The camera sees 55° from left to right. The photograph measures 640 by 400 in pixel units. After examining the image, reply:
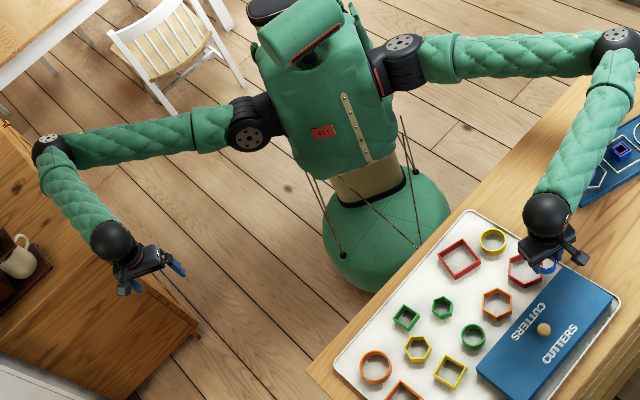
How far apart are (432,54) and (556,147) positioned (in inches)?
16.25

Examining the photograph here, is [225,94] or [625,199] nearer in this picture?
[625,199]

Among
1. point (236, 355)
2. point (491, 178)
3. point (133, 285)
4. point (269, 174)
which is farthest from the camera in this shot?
point (269, 174)

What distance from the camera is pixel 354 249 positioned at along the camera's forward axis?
2403 mm

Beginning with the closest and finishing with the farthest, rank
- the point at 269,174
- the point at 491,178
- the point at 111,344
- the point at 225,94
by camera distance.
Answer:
the point at 491,178 < the point at 111,344 < the point at 269,174 < the point at 225,94

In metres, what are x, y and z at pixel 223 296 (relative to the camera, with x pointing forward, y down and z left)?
(2.733, 0.429, 0.429)

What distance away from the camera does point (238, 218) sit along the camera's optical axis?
9.629 ft

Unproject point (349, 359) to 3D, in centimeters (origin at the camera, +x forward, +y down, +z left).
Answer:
(149.7, 38.9, -7.2)

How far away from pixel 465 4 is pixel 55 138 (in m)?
2.31

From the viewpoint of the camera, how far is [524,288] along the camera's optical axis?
145.6 cm

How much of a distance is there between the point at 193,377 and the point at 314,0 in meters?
1.71

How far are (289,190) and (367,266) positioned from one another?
0.73 m

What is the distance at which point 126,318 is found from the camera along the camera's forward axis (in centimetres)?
227.9

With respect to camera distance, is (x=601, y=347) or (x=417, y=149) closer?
(x=601, y=347)

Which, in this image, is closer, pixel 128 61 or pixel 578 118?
pixel 578 118

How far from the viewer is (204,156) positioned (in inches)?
126.62

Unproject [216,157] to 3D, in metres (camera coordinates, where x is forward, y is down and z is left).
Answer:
(3.186, -0.220, 0.537)

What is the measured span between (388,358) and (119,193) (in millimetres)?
2232

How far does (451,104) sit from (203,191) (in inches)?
50.84

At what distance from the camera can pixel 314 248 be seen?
8.922 ft

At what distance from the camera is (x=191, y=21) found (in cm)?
292.3

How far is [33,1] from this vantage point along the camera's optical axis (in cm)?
306.2

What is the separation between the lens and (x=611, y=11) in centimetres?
290.5
